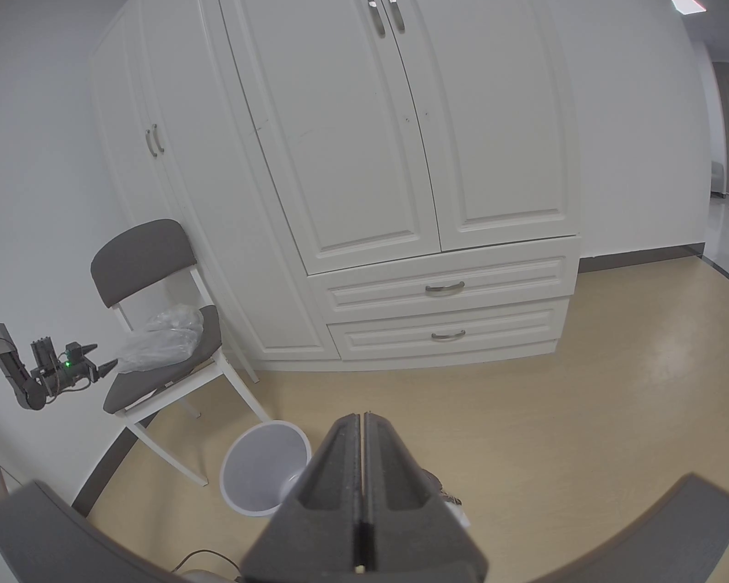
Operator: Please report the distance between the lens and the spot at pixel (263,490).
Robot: 0.485 m
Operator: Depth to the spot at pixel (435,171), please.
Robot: 0.519 m
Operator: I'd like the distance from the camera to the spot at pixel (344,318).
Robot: 0.777 m
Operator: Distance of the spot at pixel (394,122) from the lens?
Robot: 0.477 m
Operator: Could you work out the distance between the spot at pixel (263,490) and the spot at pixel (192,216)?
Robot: 0.877 m
